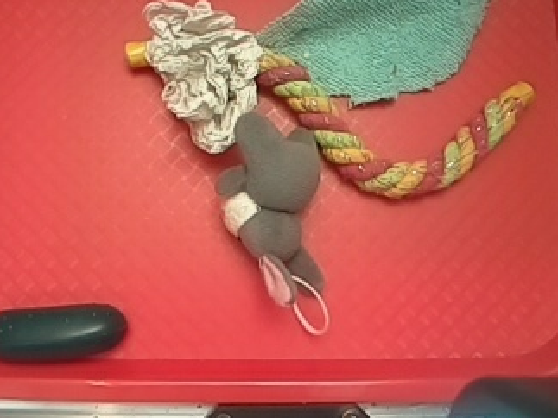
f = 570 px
camera-to-point x=387, y=379 distance	274 millimeters
dist point x=82, y=246 to point x=30, y=389	74 millimeters
point x=355, y=61 distance from viewpoint	299 millimeters
point x=18, y=92 to point x=474, y=204 straight line	242 millimeters
point x=474, y=204 z distance from camera	296 millimeters
